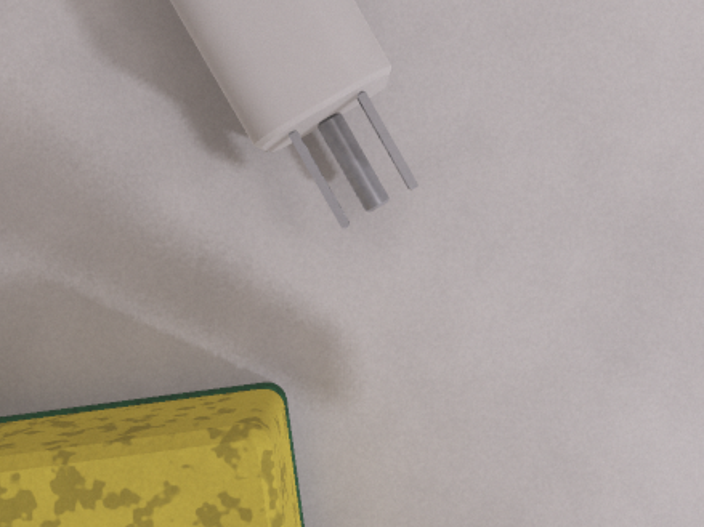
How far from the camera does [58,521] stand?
158 millimetres

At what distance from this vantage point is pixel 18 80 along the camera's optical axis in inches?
7.61

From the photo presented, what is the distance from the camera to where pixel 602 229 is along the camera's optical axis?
0.195 metres

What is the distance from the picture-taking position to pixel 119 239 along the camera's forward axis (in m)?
0.195

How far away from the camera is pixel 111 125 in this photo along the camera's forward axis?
7.63 inches

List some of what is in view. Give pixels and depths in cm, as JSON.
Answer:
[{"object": "plug", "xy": [270, 20], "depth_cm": 16.0}]

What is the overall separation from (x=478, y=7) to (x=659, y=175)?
4.6 cm

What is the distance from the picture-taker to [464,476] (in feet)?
0.649

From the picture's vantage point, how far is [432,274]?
0.641ft

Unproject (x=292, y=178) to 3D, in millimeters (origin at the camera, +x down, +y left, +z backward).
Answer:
(-16, 11, -194)

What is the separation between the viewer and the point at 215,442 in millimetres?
158

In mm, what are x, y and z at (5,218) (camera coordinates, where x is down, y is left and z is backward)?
(-8, 64, -195)
